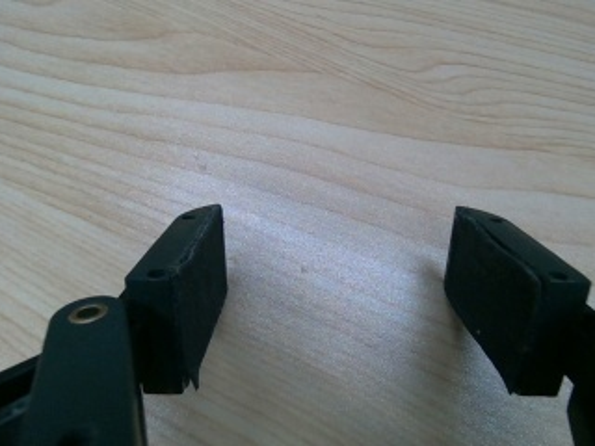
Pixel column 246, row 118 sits 0.136 metres from the camera.
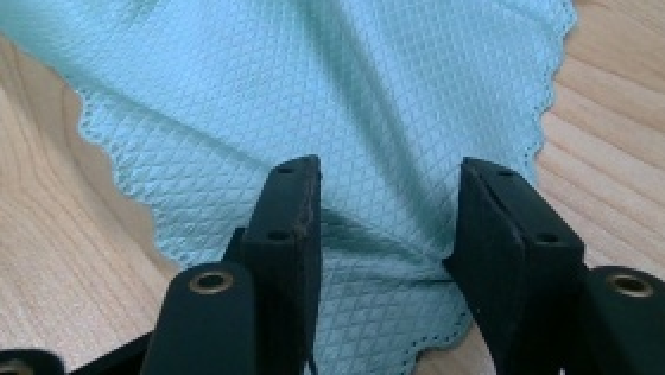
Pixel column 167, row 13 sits 0.140 metres from the camera.
